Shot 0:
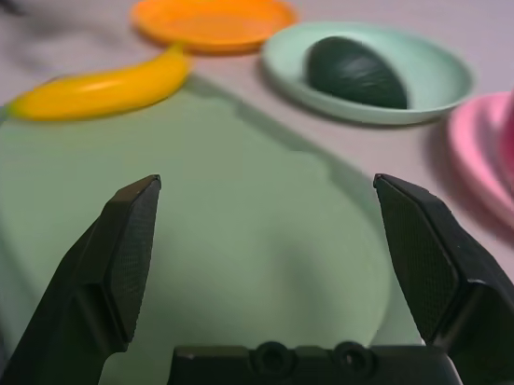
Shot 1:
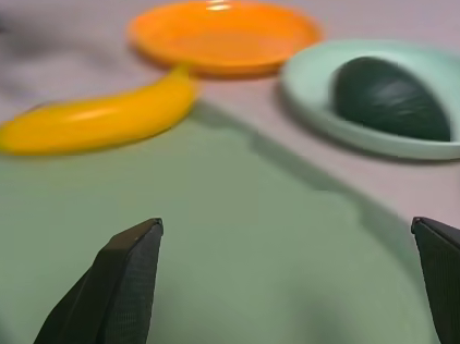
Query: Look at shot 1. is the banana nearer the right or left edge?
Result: left
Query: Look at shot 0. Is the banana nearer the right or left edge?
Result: left
